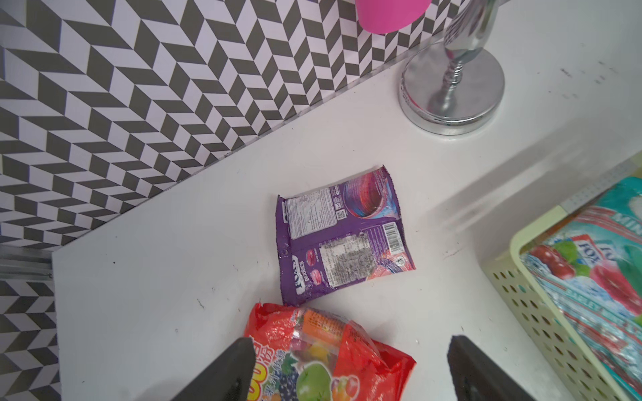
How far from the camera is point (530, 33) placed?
363mm

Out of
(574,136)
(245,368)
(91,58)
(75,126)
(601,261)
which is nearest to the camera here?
(245,368)

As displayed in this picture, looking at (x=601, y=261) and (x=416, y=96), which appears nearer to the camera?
(x=601, y=261)

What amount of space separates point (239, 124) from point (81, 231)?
294mm

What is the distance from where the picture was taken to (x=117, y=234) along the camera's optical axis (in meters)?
0.349

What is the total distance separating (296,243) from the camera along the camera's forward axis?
290mm

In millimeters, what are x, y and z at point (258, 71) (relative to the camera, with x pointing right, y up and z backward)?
(-105, 176, -295)

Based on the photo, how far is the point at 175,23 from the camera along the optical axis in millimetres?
223

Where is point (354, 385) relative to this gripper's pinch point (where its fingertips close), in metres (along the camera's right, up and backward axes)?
(0.014, -0.098, -0.112)

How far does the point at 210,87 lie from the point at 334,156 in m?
0.182

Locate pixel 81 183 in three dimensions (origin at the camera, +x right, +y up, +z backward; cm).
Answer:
(-34.2, 3.8, -29.8)

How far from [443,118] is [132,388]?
0.521 meters

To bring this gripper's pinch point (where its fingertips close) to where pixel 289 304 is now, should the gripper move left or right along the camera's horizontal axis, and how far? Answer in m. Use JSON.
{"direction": "left", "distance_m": 0.060}

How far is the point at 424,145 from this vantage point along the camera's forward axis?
0.328m

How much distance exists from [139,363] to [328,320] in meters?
0.266

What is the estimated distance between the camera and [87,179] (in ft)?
0.978

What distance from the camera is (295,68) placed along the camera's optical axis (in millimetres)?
314

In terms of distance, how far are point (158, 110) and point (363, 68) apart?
29.5cm

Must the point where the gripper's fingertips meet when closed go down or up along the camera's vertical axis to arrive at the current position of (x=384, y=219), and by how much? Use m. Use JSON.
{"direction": "up", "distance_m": 0.044}

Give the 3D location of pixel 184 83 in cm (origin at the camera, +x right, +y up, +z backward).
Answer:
(-18.4, 14.5, -26.7)

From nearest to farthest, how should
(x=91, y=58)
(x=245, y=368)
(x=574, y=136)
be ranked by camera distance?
(x=245, y=368) → (x=91, y=58) → (x=574, y=136)

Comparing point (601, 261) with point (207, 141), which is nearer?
point (601, 261)

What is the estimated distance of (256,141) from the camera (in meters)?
0.370

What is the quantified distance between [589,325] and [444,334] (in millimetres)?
120

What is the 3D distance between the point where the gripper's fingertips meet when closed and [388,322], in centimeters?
19.2

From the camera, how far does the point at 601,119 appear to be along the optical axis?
0.307 metres

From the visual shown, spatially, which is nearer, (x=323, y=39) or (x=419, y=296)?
(x=419, y=296)
